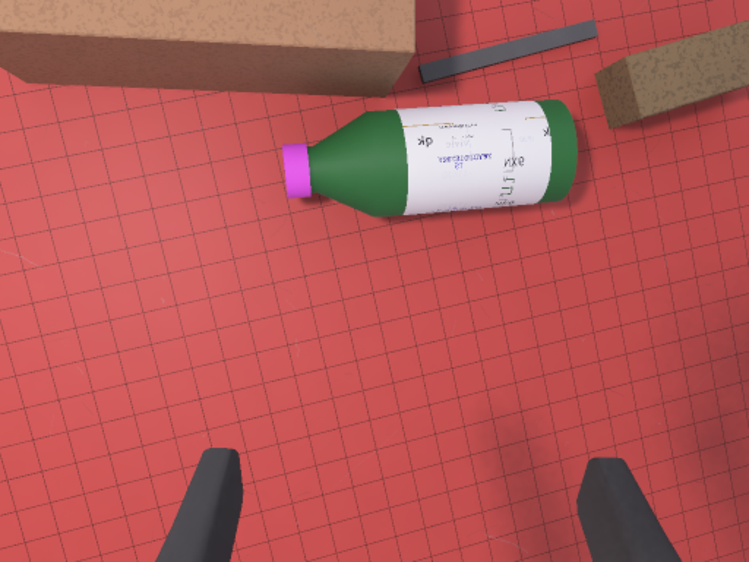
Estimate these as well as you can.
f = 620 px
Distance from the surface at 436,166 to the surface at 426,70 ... 0.084 m
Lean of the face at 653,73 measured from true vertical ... 90°
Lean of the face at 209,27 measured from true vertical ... 90°
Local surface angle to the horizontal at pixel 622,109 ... 90°
